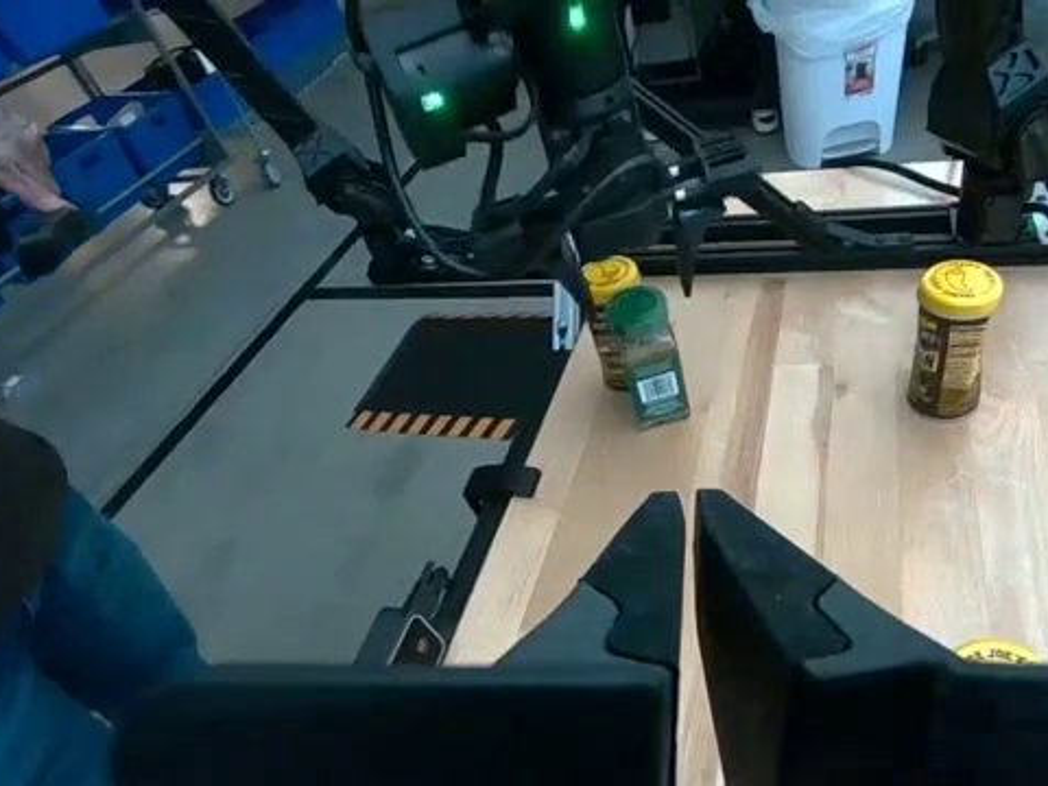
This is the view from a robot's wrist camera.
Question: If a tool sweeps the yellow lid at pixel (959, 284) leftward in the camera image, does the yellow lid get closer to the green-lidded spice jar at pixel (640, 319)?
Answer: yes

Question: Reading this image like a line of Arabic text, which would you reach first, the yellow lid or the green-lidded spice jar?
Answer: the yellow lid

